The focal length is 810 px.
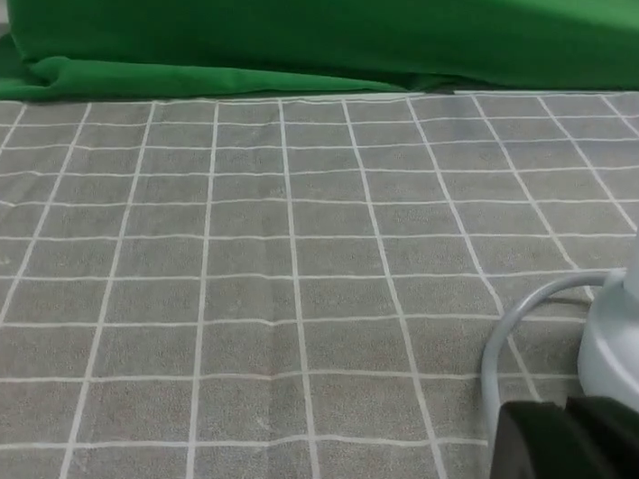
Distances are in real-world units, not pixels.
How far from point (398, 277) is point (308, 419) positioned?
4.51 inches

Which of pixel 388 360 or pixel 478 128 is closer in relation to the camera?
pixel 388 360

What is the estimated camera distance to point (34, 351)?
0.363 metres

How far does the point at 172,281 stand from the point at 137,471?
127 mm

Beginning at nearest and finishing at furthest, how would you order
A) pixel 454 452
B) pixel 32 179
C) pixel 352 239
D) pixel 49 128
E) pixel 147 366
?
pixel 454 452, pixel 147 366, pixel 352 239, pixel 32 179, pixel 49 128

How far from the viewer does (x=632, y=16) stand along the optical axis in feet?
2.036

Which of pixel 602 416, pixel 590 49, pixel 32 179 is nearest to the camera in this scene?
pixel 602 416

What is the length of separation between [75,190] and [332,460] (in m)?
0.262

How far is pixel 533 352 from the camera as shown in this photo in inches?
14.88

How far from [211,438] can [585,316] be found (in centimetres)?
19.2

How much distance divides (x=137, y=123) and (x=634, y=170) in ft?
1.093

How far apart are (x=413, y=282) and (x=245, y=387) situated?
0.115m

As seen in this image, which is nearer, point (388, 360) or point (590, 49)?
point (388, 360)

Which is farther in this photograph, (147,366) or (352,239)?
(352,239)

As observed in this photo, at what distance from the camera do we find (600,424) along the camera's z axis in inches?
4.31

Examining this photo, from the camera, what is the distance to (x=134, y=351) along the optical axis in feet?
1.201

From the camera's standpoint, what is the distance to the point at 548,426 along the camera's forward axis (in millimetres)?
109

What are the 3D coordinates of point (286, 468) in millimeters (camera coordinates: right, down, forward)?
(-13, 88, 311)

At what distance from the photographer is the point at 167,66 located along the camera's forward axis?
0.619 metres

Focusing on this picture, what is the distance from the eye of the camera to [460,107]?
0.608 metres

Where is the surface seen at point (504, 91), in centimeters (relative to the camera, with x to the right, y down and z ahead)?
(14.0, -11.2, 63.7)

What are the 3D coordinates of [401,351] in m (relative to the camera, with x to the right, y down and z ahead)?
(0.037, 0.051, 0.374)

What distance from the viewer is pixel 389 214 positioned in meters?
0.478
